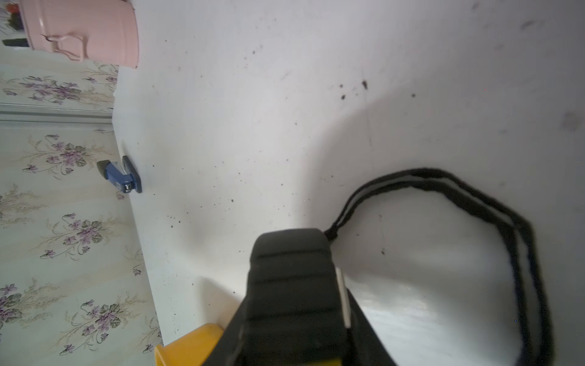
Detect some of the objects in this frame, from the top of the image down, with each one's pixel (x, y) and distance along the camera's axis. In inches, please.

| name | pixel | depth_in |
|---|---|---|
| pink metal bucket | [104, 31] | 11.6 |
| blue stapler | [125, 177] | 18.5 |
| yellow cup | [193, 348] | 8.8 |

